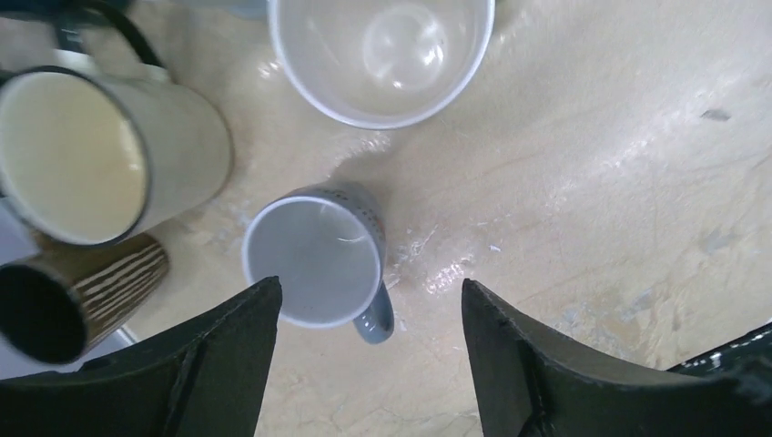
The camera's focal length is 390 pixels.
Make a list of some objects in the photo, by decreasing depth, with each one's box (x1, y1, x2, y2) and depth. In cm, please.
- white enamel mug: [242, 182, 394, 344]; 27.5 cm
- brown cup: [0, 234, 169, 364]; 24.7 cm
- white bowl: [268, 0, 495, 129]; 24.2 cm
- white enamel mug: [0, 0, 232, 246]; 23.3 cm

